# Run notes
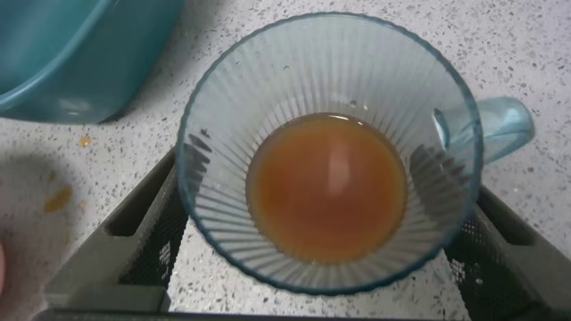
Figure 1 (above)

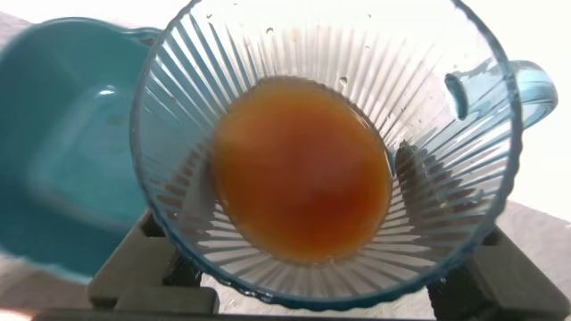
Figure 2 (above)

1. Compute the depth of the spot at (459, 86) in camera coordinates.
0.100 m.
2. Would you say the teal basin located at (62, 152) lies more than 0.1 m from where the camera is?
Yes.
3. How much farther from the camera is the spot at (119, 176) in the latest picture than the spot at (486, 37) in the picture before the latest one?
0.120 m.
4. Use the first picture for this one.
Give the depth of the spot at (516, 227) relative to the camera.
0.079 m.
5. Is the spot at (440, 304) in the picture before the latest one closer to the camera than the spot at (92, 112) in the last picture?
Yes.
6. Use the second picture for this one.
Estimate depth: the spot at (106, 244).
0.274 m.
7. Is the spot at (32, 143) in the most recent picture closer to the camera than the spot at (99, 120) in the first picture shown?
No.
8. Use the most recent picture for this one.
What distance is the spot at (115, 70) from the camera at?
0.320 m.
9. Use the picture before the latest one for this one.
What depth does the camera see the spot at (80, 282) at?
0.066 m.
